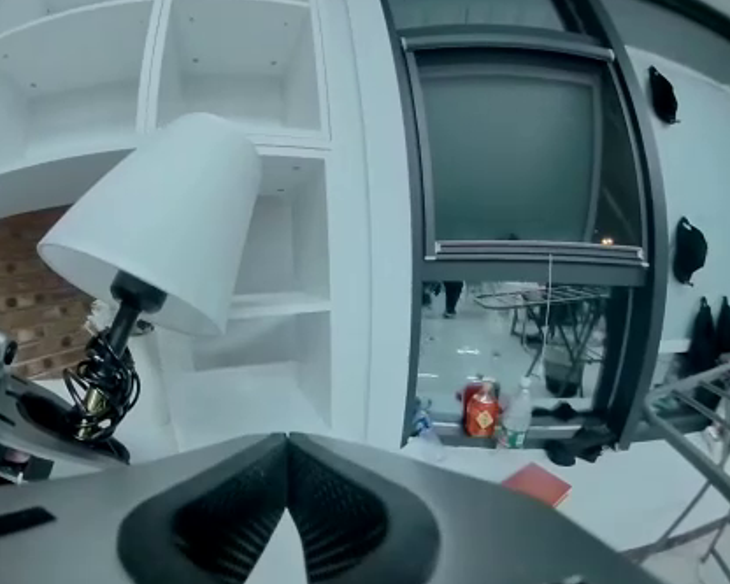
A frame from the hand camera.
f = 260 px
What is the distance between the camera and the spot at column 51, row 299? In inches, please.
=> 20.1 inches
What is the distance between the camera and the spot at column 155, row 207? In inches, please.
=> 4.7 inches
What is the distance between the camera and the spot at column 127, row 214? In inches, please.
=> 4.2 inches
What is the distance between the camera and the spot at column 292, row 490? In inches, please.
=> 3.4 inches
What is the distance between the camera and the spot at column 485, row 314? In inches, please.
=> 41.8 inches
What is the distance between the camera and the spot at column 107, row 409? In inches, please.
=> 4.7 inches
